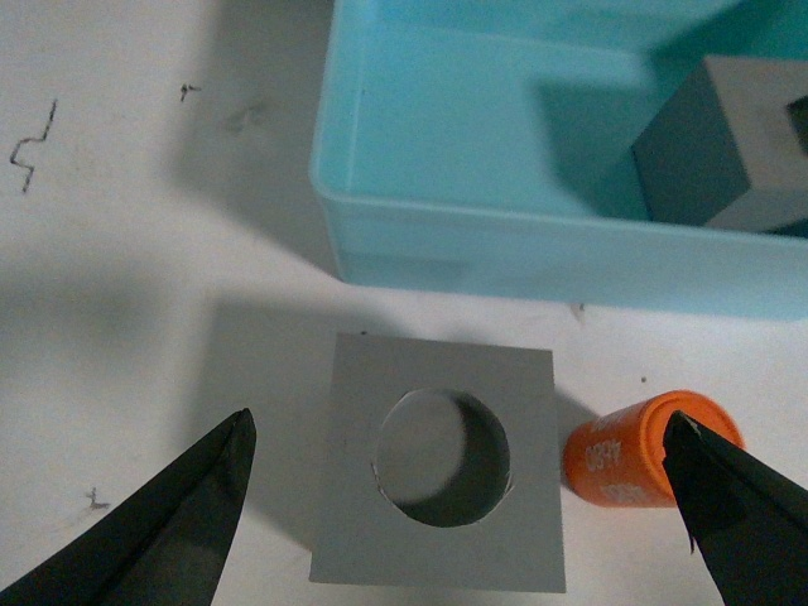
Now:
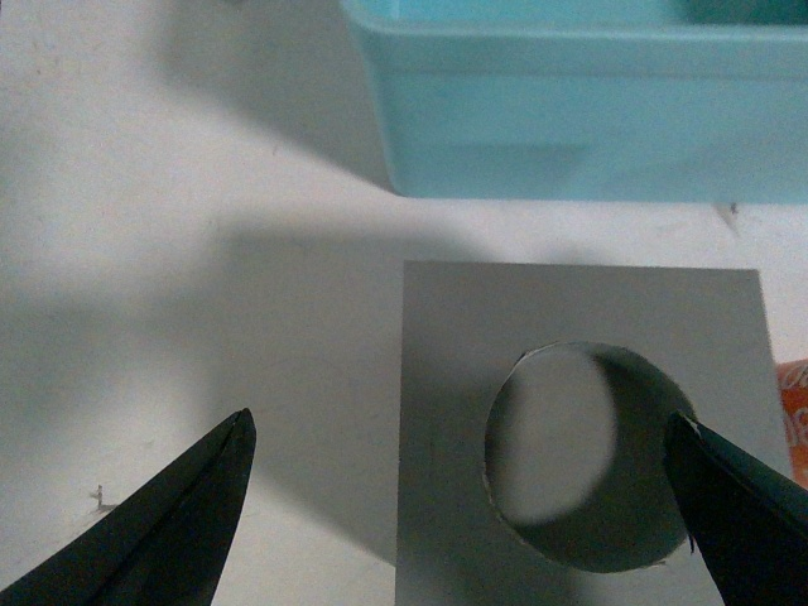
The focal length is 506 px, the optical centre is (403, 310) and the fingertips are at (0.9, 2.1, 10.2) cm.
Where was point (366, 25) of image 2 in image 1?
[325, 195]
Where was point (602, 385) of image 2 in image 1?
[457, 417]
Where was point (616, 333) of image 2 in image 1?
[465, 384]
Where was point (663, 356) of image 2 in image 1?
[491, 400]
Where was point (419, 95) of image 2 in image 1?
[360, 229]
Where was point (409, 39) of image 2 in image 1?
[354, 204]
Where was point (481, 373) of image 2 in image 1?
[378, 404]
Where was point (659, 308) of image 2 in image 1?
[491, 371]
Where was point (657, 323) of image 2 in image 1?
[489, 380]
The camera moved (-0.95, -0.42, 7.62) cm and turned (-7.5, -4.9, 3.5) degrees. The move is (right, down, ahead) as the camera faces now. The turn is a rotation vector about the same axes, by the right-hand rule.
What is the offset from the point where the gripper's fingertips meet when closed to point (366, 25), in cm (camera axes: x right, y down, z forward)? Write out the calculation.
Same point in image 1: (325, 195)
Lens distortion: small
With the camera's turn undone = (325, 195) rotated by (7.5, 4.9, -3.5) degrees = (358, 128)
Shift in y = 128 - 25 = 103 px
Pixels from centre = 128 - 310 = -182 px
Depth = (focal length * move down - pixels from centre * move ahead) / shift = (506 * (-0.42) - (-182) * 7.62) / 103 = (-212.52 - (-1386.84)) / 103 = 1174.32 / 103 = 11.4 cm
Right of the camera = (x - centre x) * depth / focal length = (366 - 403) * 11.4 / 506 = -0.8 cm
Down from the camera = (y - centre y) * depth / focal length = (25 - 310) * 11.4 / 506 = -6.4 cm
Offset = (right, down, depth) - fingertips = (-0.8, -6.4, 11.4) - (0.9, 2.1, 10.2) = (-1.7, -8.5, 1.2) cm
If I closed now, would that point be between the fingertips? no
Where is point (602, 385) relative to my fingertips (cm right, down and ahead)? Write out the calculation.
Same point in image 1: (457, 417)
Lens distortion: small
With the camera's turn undone = (457, 417) rotated by (7.5, 4.9, -3.5) degrees = (504, 345)
Shift in x = 504 - 602 = -98 px
Pixels from centre = 504 - 403 = 101 px
Depth = (focal length * move right - pixels from centre * move ahead) / shift = (506 * (-0.95) - 101 * 7.62) / (-98) = (-480.7 - 769.62) / (-98) = -1250.32 / (-98) = 12.8 cm
Right of the camera = (x - centre x) * depth / focal length = (602 - 403) * 12.8 / 506 = 5.0 cm
Down from the camera = (y - centre y) * depth / focal length = (385 - 310) * 12.8 / 506 = 1.9 cm
Offset = (right, down, depth) - fingertips = (5.0, 1.9, 12.8) - (0.9, 2.1, 10.2) = (4.1, -0.2, 2.6) cm
If I closed now, would that point be between the fingertips? no
